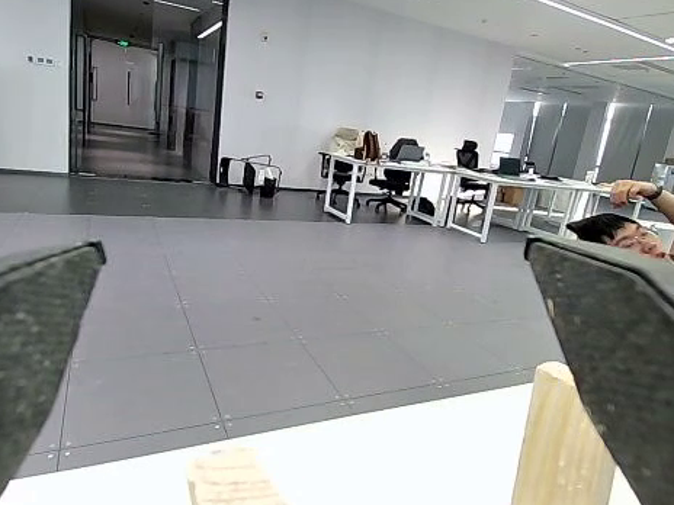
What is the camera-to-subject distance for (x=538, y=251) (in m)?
0.091

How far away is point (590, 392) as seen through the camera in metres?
0.075

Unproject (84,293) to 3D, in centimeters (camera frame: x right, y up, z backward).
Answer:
(-5.2, -0.9, -9.3)

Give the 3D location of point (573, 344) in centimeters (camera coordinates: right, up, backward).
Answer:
(4.3, -1.7, -8.0)

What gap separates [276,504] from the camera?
12.8 cm

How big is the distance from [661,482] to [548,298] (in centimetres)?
3.7

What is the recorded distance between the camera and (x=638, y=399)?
6.4cm

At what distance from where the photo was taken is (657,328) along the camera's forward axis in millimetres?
60

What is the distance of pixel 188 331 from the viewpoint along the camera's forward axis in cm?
216.8

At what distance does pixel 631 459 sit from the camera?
6.6 centimetres

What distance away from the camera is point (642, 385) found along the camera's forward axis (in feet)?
0.206

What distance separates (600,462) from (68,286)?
23.8cm

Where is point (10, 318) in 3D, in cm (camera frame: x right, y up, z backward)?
(-5.1, -1.0, -7.0)

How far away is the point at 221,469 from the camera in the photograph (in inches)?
5.47

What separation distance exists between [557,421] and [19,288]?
0.232m
